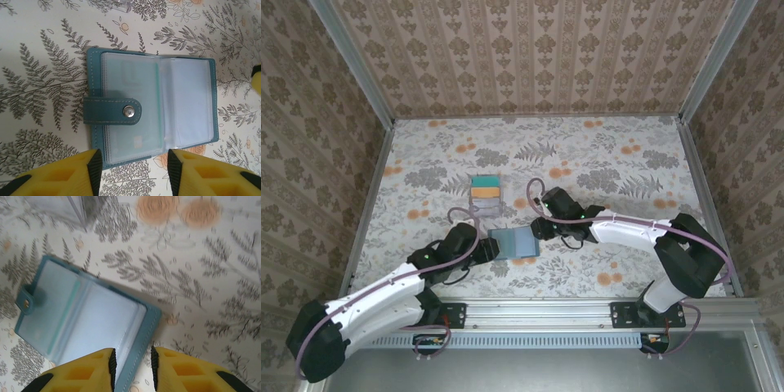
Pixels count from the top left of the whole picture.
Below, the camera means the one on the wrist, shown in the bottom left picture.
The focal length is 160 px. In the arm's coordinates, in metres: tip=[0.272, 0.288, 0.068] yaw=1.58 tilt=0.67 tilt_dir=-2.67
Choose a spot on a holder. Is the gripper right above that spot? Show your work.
Holder: pixel (82, 319)
Spot straight below the gripper: (151, 343)
Error right in the picture ≈ -0.066 m
Error up in the picture ≈ 0.022 m
Picture right, in the arm's axes = (cos(yaw), sin(yaw)) = (cos(1.58), sin(1.58)) = (-0.009, 1.000)
Picture up, in the arm's axes = (-sin(yaw), cos(yaw)) = (-1.000, -0.009)
Move = error right * picture right + error up * picture up = -0.066 * (-0.009, 1.000) + 0.022 * (-1.000, -0.009) = (-0.021, -0.066) m
New position = tip + move = (0.272, 0.288) + (-0.021, -0.066) = (0.251, 0.222) m
Distance to move = sqrt((-0.021)^2 + (-0.066)^2) = 0.069 m
Lined up (within 0.02 m)? 0.069 >= 0.02, so no
